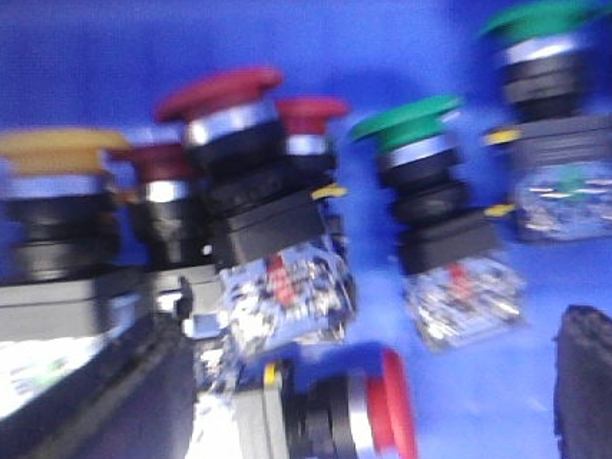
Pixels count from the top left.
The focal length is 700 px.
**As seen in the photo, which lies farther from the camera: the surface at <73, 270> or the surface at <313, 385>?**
The surface at <313, 385>

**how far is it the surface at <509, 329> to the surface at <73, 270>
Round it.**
~12 cm

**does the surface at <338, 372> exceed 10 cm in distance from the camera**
Yes

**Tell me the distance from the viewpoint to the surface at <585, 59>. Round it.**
~20 cm

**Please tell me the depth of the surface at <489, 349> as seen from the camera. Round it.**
~22 cm

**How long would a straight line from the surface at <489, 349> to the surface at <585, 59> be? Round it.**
~9 cm

